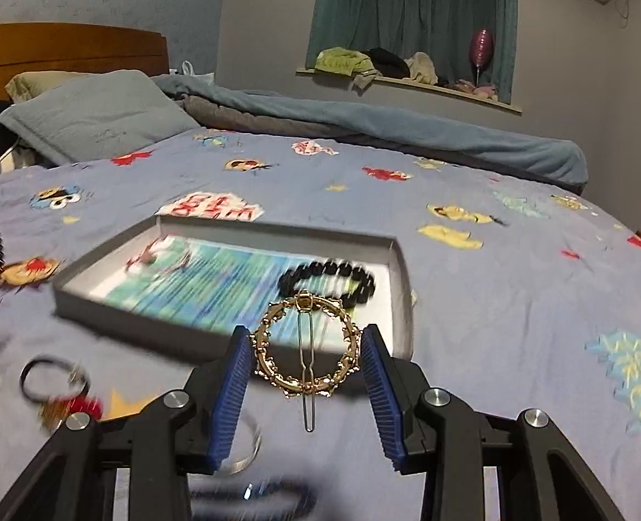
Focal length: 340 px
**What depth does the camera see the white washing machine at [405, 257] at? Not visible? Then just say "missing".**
missing

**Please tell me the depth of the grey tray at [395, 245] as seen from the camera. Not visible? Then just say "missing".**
34.5 cm from the camera.

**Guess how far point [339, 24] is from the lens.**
About 213.6 cm.

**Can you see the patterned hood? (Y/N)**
N

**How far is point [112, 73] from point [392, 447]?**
Around 139.9 cm.

